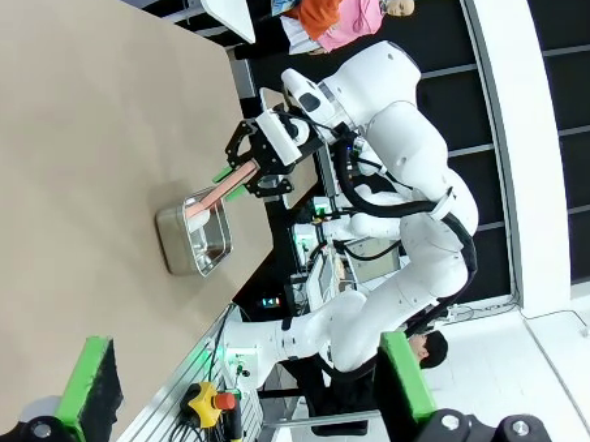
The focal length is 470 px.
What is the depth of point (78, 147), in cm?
57.0
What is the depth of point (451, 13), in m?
4.14
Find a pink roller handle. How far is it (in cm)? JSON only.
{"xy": [237, 177], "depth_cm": 72.9}
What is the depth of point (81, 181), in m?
0.56
